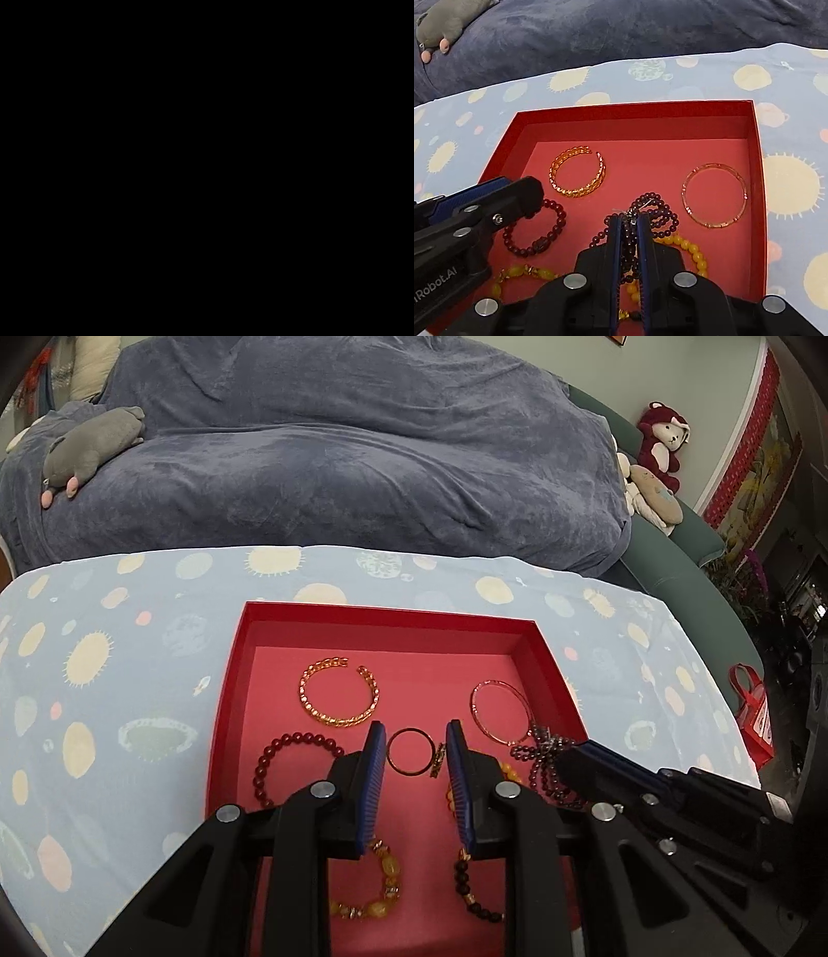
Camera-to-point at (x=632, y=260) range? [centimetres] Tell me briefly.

Somewhere near 12.5 cm.

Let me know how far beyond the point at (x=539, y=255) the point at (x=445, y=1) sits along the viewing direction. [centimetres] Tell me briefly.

63.9 cm.

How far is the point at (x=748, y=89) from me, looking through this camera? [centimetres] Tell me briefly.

The point at (x=748, y=89) sits about 29.1 cm away.

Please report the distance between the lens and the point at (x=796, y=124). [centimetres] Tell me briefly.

24.6 cm.

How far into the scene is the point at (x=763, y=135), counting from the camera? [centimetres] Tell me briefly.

Roughly 25.1 cm.

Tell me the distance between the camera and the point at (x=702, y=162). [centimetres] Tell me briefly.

I'd estimate 25.3 cm.

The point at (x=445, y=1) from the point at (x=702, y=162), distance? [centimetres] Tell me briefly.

I'd say 123.1 cm.

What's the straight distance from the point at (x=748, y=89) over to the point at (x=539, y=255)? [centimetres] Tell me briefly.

Roughly 27.7 cm.

